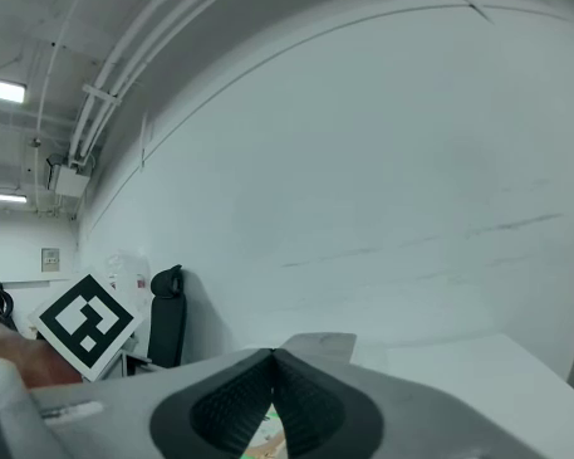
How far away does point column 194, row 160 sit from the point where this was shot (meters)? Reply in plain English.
It's 1.030 m away.
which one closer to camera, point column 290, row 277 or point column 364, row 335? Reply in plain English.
Point column 364, row 335, it seems.
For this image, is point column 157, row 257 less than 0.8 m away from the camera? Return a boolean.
False
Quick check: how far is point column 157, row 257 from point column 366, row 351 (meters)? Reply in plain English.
Approximately 1.301 m.
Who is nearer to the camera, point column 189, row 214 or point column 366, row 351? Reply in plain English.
Going with point column 366, row 351.
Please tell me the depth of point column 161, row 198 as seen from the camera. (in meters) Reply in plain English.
Depth: 1.160 m.
